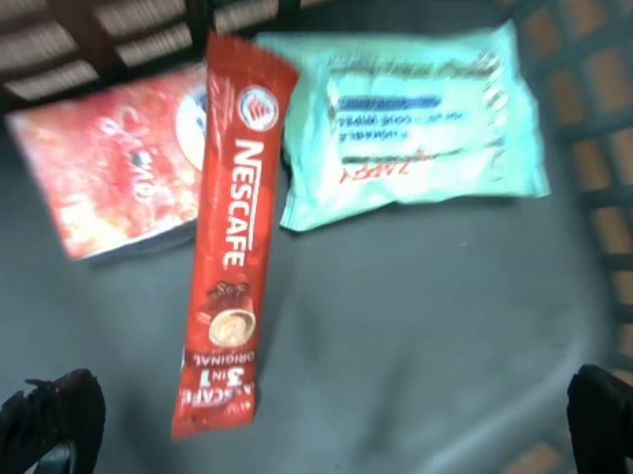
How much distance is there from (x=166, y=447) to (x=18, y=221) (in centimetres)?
10.9

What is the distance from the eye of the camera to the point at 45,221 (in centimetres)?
18.0

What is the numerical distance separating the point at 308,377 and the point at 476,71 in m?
0.15

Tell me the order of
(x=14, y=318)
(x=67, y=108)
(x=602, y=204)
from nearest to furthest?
1. (x=67, y=108)
2. (x=14, y=318)
3. (x=602, y=204)

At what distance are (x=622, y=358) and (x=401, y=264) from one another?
12.7cm

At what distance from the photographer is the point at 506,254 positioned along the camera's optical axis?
0.717ft

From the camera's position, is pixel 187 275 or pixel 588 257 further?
pixel 588 257

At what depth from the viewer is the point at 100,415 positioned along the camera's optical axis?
87mm

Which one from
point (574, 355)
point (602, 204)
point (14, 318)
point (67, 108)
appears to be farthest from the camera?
point (574, 355)

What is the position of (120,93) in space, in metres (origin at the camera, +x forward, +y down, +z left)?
(0.160, -0.051, 0.068)

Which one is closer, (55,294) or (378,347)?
(55,294)

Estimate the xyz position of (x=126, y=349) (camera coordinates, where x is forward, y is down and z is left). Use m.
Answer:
(0.187, 0.046, 0.078)

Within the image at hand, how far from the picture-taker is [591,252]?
0.22 m

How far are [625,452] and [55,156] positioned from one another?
0.579ft

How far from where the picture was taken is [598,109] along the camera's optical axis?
0.18m

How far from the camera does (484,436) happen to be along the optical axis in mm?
214

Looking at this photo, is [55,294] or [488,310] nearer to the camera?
[55,294]

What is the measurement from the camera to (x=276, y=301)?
19.8 centimetres

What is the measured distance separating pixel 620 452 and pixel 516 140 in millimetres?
156

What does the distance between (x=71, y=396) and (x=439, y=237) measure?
0.17 meters

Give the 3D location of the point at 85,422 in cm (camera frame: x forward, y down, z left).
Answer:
(8.3, 3.4, 4.2)

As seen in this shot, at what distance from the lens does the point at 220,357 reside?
0.585 ft

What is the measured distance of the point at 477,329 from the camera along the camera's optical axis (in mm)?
216
